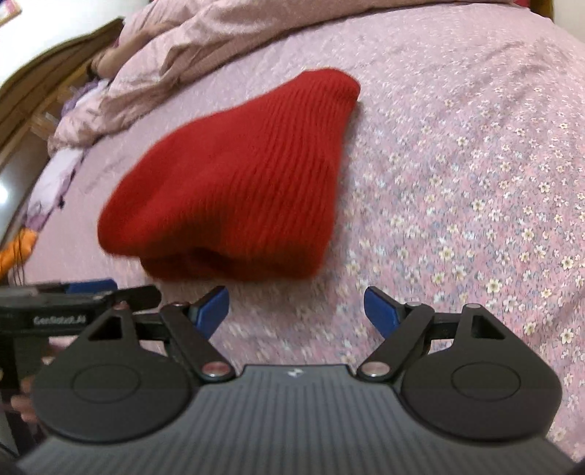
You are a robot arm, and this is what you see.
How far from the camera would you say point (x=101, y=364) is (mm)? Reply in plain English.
The picture puts point (x=101, y=364) at a depth of 48 mm.
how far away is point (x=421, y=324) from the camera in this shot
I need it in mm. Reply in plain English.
The estimated depth of point (x=421, y=324) from the camera is 76 mm.
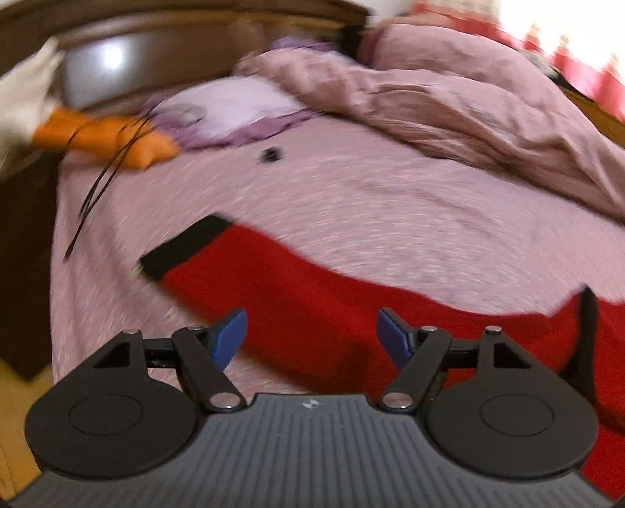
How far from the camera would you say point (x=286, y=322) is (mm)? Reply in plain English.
The picture puts point (x=286, y=322) at a depth of 205 mm.
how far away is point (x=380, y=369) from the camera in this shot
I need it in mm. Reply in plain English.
The estimated depth of point (x=380, y=369) from the camera is 172 mm.
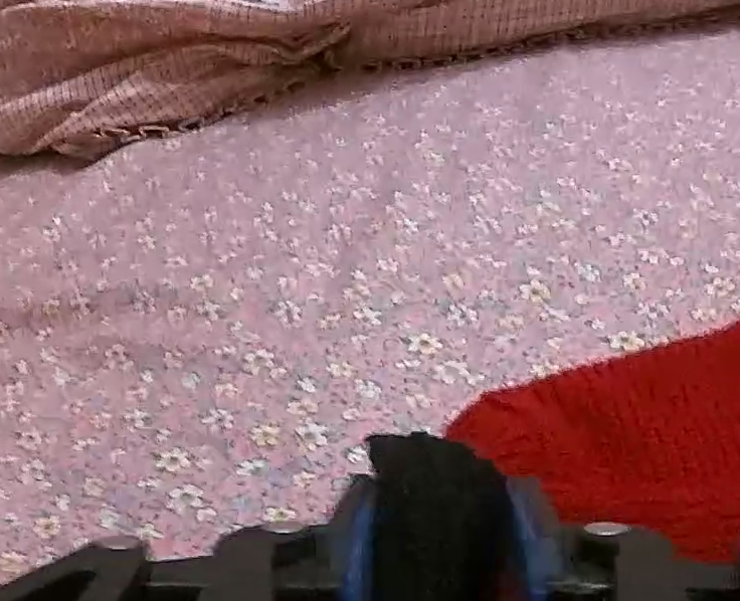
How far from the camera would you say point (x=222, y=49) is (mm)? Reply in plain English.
The picture puts point (x=222, y=49) at a depth of 508 mm.
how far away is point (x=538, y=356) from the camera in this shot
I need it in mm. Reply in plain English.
The estimated depth of point (x=538, y=356) from the camera is 254 mm.
